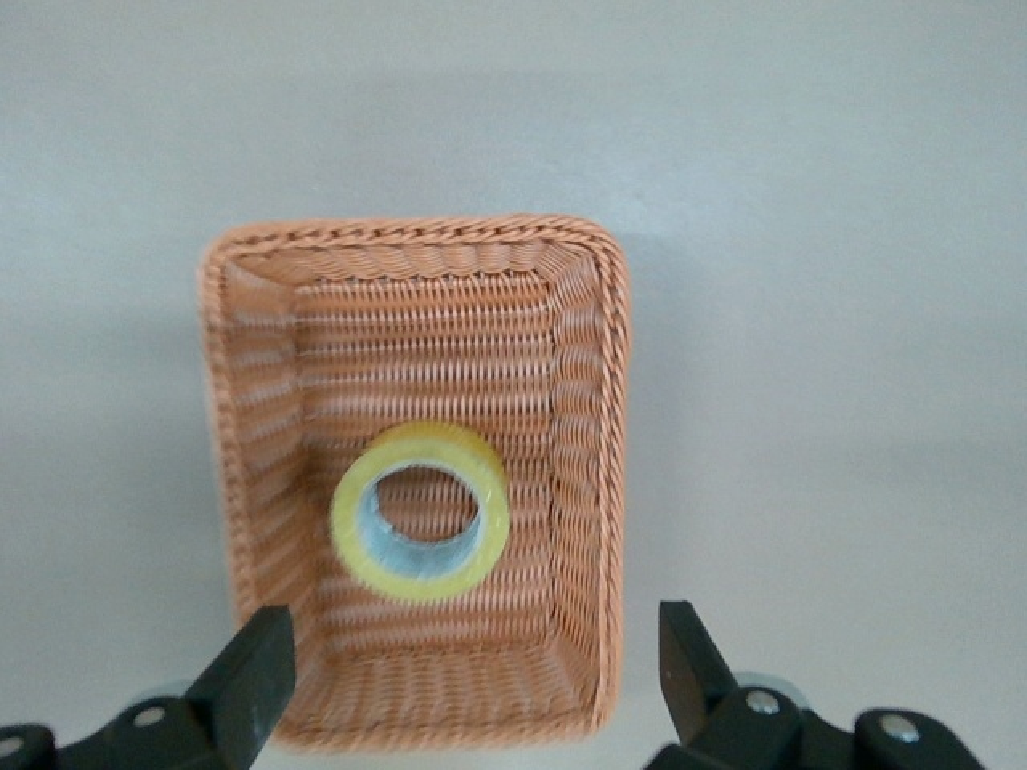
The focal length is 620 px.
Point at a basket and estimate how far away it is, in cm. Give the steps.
Pixel: (347, 329)
Edges: (221, 487), (623, 478)
Size in pixels = sqrt((623 - 221)**2 + (487 - 478)**2) = 402 px
Real size ~ 24.2 cm
Depth = focal length * real size / size in pixels = 620 * 24.2 / 402 = 37.3 cm
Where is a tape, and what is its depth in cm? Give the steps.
Pixel: (405, 568)
Edges: (420, 422), (420, 602)
Size in pixels = 602 - 422 = 180 px
Real size ~ 11.7 cm
Depth = focal length * real size / size in pixels = 620 * 11.7 / 180 = 40.3 cm
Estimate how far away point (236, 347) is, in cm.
36.7
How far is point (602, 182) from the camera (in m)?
0.398
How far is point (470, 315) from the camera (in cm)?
40.8
